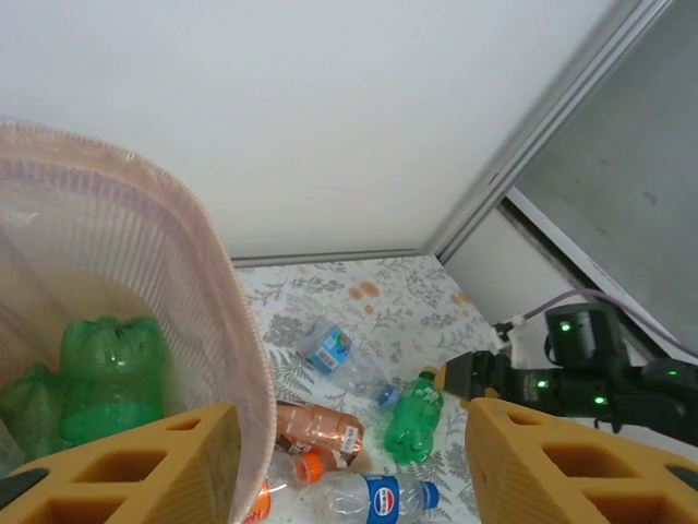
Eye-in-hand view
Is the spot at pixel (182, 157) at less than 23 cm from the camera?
no
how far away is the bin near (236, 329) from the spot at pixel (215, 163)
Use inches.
My estimate is 15.6 in.
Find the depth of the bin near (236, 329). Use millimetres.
Roughly 227 mm from the viewpoint.
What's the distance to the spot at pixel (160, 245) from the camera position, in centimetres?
It's 29.0 cm away.
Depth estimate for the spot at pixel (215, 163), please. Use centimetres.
About 56.8 cm from the camera.
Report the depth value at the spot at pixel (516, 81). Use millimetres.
I'd estimate 771 mm.
